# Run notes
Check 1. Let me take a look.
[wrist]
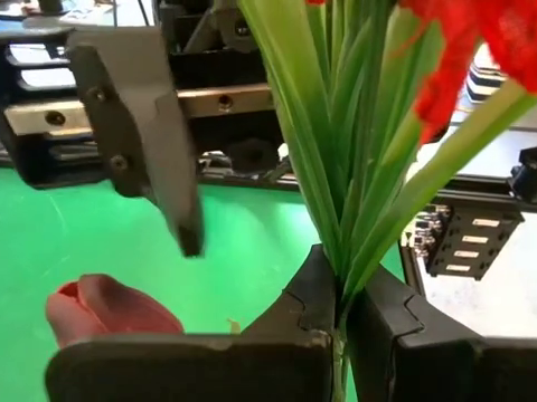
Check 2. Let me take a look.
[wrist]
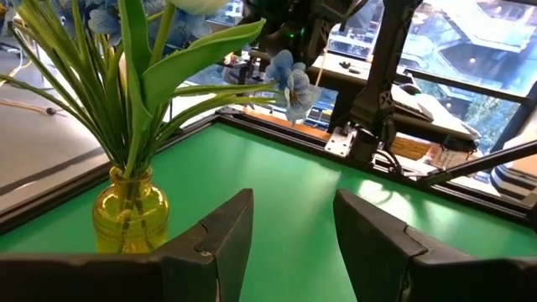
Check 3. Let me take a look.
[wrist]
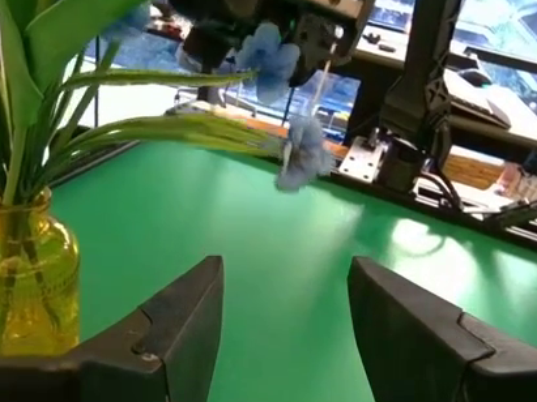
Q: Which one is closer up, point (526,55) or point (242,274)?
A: point (242,274)
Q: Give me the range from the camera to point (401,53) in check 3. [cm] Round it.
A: 95 centimeters
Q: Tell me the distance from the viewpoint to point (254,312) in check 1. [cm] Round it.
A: 46 centimeters
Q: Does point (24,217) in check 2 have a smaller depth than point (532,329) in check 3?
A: yes
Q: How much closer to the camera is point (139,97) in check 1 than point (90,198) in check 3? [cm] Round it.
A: 36 centimeters
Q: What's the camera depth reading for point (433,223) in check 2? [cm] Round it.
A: 49 centimeters
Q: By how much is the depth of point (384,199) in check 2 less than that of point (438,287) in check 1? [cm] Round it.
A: 107 centimeters
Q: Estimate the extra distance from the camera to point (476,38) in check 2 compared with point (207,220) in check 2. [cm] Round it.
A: 266 centimeters
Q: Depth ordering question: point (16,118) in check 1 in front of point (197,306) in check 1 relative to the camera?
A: yes
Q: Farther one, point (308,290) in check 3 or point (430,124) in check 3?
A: point (430,124) in check 3
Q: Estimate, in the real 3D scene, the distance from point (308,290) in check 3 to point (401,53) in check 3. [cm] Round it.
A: 72 centimeters
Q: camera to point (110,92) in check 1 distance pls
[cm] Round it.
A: 12 centimeters
